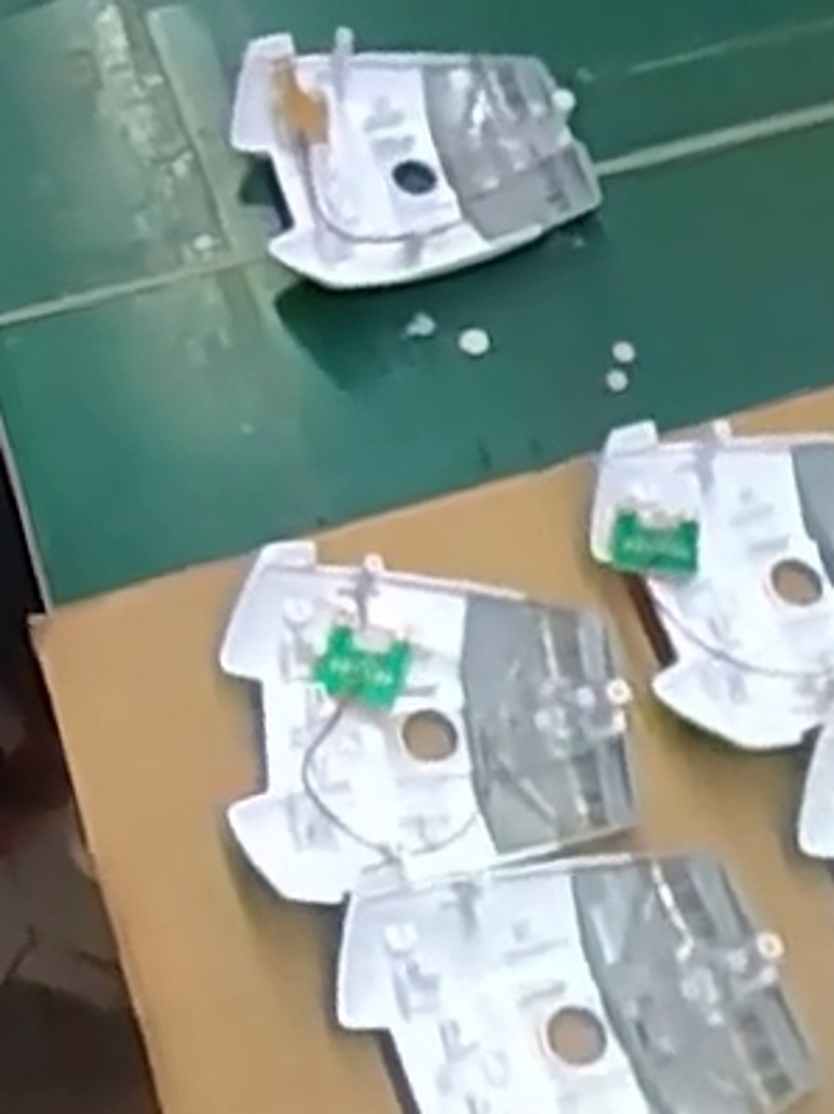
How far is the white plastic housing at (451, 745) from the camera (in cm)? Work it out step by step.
Edge pixels: (226, 813), (636, 813)
Actual size ≈ 11.4 cm
Size in the image = 636 - 226 = 410 px
Focal length ≈ 1830 px
Depth = focal length * actual size / size in the image = 1830 * 11.4 / 410 = 50.9 cm
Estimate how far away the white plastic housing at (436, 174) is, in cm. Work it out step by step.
Edge pixels: (233, 148), (587, 150)
Actual size ≈ 11.8 cm
Size in the image = sqrt((587 - 233)^2 + (150 - 148)^2) = 354 px
Depth = focal length * actual size / size in the image = 1830 * 11.8 / 354 = 61.0 cm
